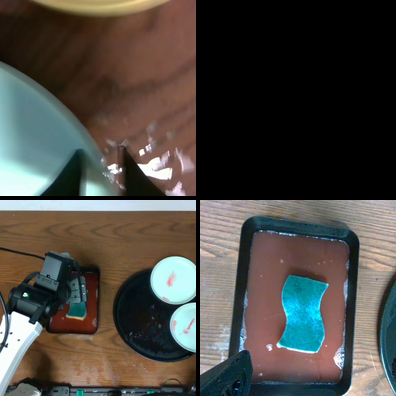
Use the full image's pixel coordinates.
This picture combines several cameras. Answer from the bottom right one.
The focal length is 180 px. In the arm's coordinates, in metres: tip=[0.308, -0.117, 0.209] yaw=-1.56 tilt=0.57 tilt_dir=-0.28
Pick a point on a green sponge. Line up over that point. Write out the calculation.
Green sponge: at (304, 313)
Spot straight below the gripper: (300, 329)
Gap right in the image ≈ 0.006 m
Gap up in the image ≈ 0.026 m
Image right, in the arm's axes = (cos(yaw), sin(yaw)) = (cos(-1.56), sin(-1.56)) = (0.011, -1.000)
Image up, in the arm's axes = (-sin(yaw), cos(yaw)) = (1.000, 0.011)
Move = gap right × image right + gap up × image up = 0.006 × (0.011, -1.000) + 0.026 × (1.000, 0.011) = (0.026, -0.006) m
Goal = tip + move = (0.308, -0.117) + (0.026, -0.006) = (0.334, -0.123) m
Length of the move = √(0.026² + (-0.006)²) = 0.027 m
Lined up before the move (within 0.02 m)? 0.027 ≥ 0.02, so no
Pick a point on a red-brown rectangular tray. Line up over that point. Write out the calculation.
Red-brown rectangular tray: at (261, 281)
Spot straight below the gripper: (300, 329)
Gap right in the image ≈ -0.066 m
Gap up in the image ≈ 0.079 m
Image right, in the arm's axes = (cos(yaw), sin(yaw)) = (cos(-1.56), sin(-1.56)) = (0.011, -1.000)
Image up, in the arm's axes = (-sin(yaw), cos(yaw)) = (1.000, 0.011)
Move = gap right × image right + gap up × image up = -0.066 × (0.011, -1.000) + 0.079 × (1.000, 0.011) = (0.078, 0.067) m
Goal = tip + move = (0.308, -0.117) + (0.078, 0.067) = (0.386, -0.050) m
Length of the move = √(0.078² + 0.067²) = 0.103 m
Lined up before the move (within 0.02 m)? 0.103 ≥ 0.02, so no
